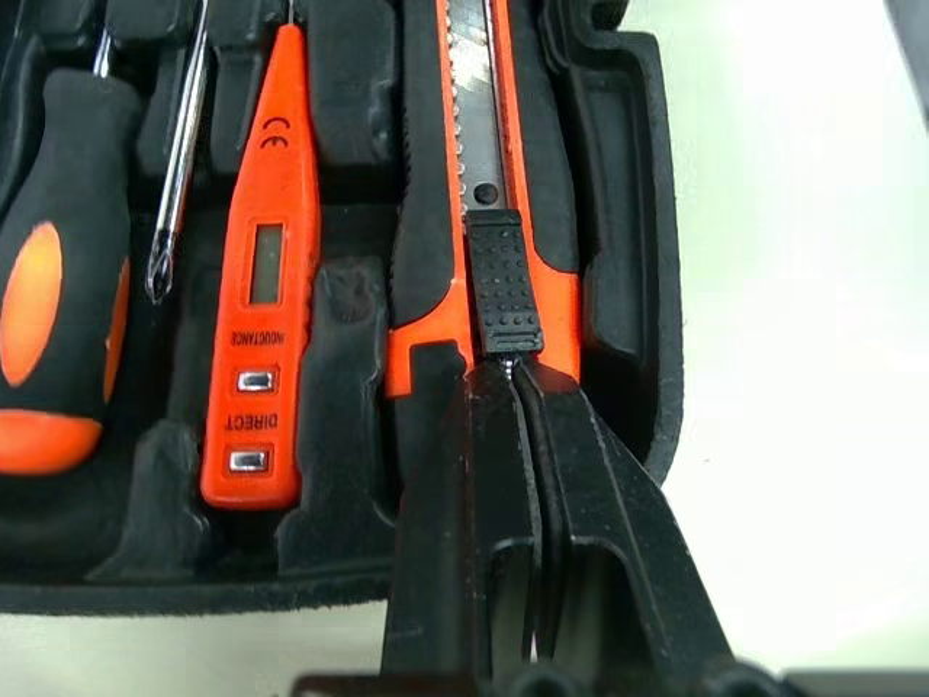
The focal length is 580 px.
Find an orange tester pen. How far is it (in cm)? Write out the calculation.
Location: (260, 289)
Edge pixels: (223, 253), (319, 260)
Span in pixels = √((319 - 223)² + (260 - 253)²) = 96 px
Real span ≈ 1.8 cm
Distance from the camera = focal length × real span / span in pixels = 580 × 1.8 / 96 = 10.9 cm
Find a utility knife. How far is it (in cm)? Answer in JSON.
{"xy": [488, 173], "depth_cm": 11.5}
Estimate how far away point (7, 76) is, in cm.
12.0
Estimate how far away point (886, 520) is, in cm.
11.8
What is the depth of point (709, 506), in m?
0.119
